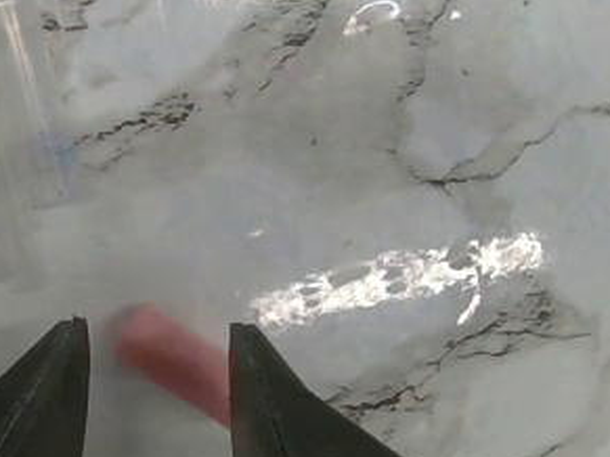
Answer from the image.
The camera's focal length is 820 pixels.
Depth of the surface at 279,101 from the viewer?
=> It's roughly 173mm from the lens.
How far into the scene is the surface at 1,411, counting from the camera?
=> Looks like 97mm.
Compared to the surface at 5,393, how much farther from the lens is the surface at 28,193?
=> Around 53mm deeper.
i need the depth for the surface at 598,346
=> 202mm or so.
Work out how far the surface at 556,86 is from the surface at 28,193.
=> 117mm or so.
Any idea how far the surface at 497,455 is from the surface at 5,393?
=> Around 130mm, point to point.
